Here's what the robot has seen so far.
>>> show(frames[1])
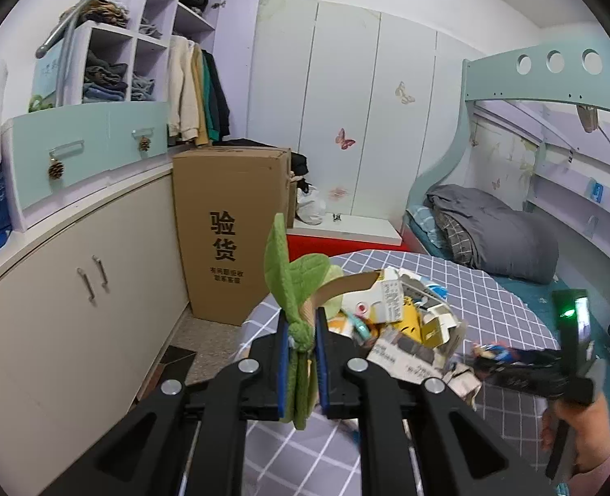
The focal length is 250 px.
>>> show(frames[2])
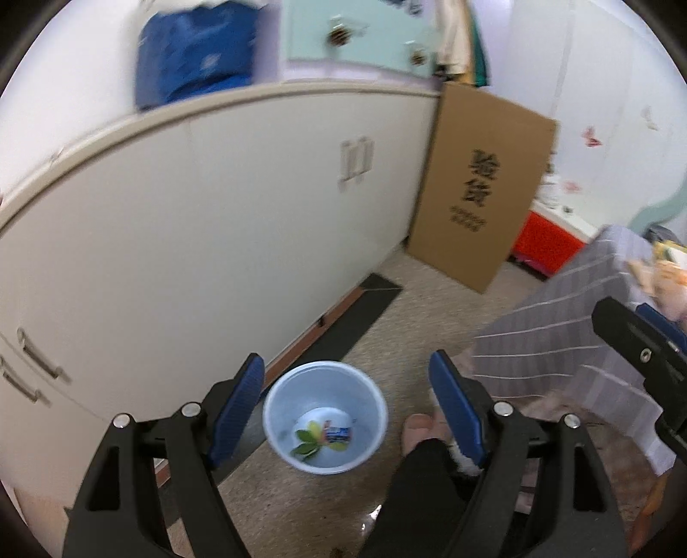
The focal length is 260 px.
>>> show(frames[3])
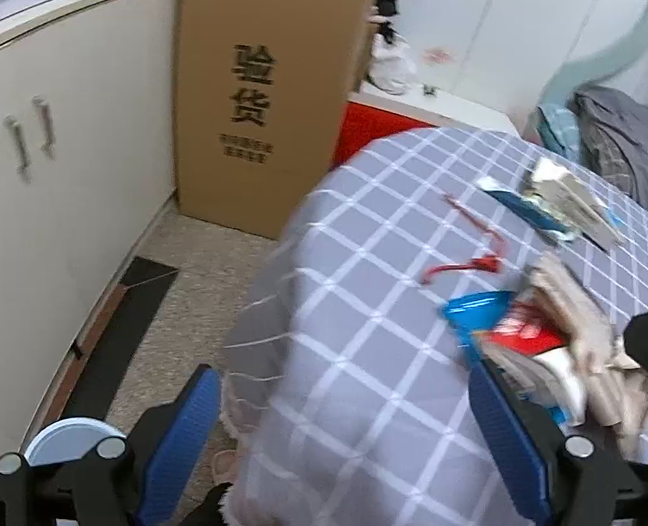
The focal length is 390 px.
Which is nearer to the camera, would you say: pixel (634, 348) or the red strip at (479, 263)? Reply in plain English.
Pixel (634, 348) is in front.

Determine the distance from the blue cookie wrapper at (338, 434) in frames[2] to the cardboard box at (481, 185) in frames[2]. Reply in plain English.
Somewhere around 96.2cm.

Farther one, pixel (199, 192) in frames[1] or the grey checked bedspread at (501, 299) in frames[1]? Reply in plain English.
My answer is pixel (199, 192) in frames[1].

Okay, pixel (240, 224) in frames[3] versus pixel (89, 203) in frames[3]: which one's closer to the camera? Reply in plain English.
Pixel (89, 203) in frames[3] is nearer the lens.

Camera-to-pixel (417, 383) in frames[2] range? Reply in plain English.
Looks like 80.2cm.

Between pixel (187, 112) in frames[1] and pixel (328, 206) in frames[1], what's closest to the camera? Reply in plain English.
It's pixel (187, 112) in frames[1].

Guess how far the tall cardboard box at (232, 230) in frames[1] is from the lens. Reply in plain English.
Around 96.1cm.

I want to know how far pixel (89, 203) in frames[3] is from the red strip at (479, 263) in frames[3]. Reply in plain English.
It comes to 79.1cm.

